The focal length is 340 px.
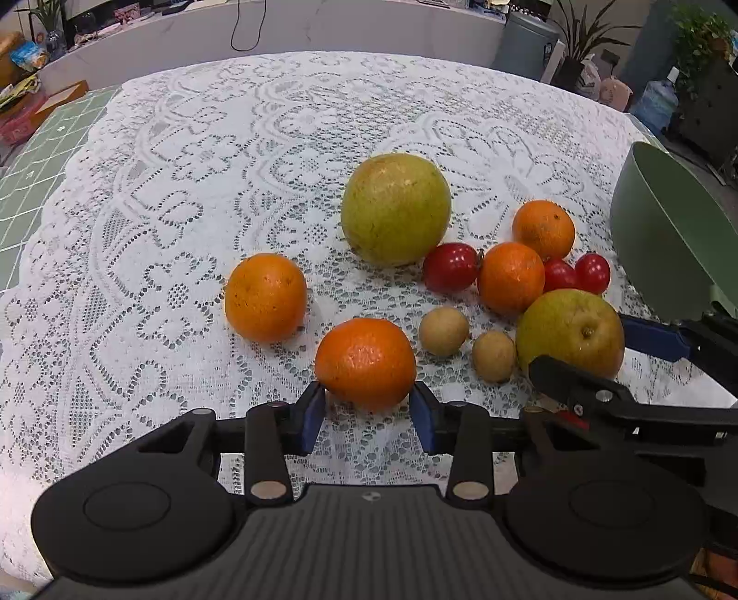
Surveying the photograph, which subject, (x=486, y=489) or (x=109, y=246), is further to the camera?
(x=109, y=246)

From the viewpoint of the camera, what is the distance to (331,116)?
0.298 meters

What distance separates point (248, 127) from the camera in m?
0.279

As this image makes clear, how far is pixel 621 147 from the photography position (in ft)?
1.271

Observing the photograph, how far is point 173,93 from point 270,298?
14.36 inches

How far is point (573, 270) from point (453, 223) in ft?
0.310

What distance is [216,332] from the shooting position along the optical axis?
7.21 inches

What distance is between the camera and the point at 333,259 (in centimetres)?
21.6

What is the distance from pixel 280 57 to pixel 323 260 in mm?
370

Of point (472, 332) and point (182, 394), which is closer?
point (182, 394)

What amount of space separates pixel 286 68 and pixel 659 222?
0.437 m

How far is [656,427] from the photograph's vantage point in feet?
0.261

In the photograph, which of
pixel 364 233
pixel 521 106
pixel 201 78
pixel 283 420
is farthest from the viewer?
pixel 521 106

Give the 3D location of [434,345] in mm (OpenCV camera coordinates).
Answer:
(33, 20, 179)

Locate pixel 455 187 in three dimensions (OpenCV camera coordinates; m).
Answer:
(0.069, -0.098, 0.263)

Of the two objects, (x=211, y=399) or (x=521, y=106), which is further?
(x=521, y=106)

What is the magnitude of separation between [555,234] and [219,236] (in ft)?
0.749

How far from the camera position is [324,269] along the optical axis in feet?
0.694

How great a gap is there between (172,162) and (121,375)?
192 millimetres

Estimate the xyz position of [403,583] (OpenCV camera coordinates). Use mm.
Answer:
(5, 41, 39)

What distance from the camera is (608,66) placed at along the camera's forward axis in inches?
58.83

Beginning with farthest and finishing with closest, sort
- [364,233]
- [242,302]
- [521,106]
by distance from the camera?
[521,106] → [364,233] → [242,302]

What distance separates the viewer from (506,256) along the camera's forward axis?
0.607ft
